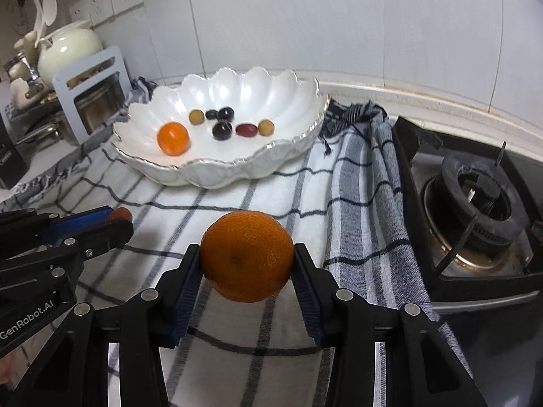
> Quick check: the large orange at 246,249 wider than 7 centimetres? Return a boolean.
false
